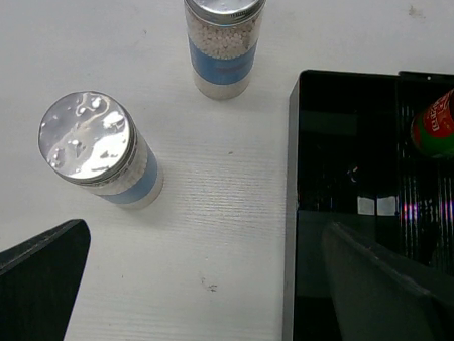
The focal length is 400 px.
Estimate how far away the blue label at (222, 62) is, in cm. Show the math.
True size ≈ 5.2 cm
Edges: (192, 60), (251, 65)
Size in pixels = sqrt((251 - 192)^2 + (65 - 60)^2) = 59 px
Depth = focal length * true size / size in pixels = 400 * 5.2 / 59 = 35.3 cm
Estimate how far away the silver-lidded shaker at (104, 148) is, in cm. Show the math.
True size ≈ 5.4 cm
Edges: (84, 188), (124, 109)
Size in pixels = sqrt((124 - 84)^2 + (188 - 109)^2) = 89 px
Depth = focal length * true size / size in pixels = 400 * 5.4 / 89 = 24.3 cm
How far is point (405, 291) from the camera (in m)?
0.085
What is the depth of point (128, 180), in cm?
27.2
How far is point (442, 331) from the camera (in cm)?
7.1
